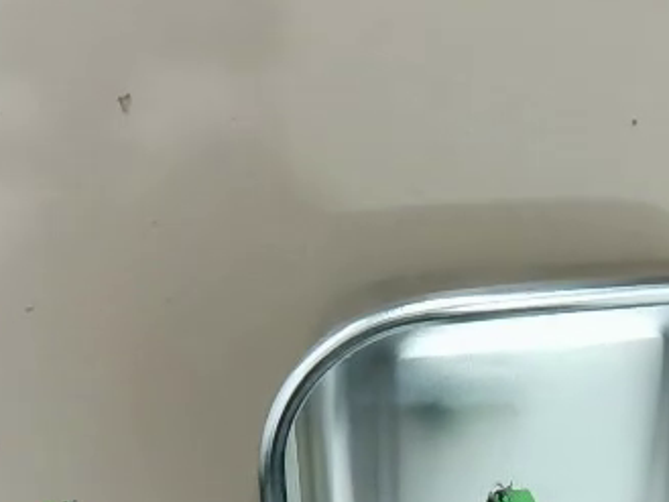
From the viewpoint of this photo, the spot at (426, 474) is 18.2 centimetres away.
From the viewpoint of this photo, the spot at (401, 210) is 16.9 centimetres away.
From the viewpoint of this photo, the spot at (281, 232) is 16.9 centimetres away.
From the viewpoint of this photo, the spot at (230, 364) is 17.4 centimetres away.
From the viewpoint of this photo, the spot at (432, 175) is 16.7 centimetres away.
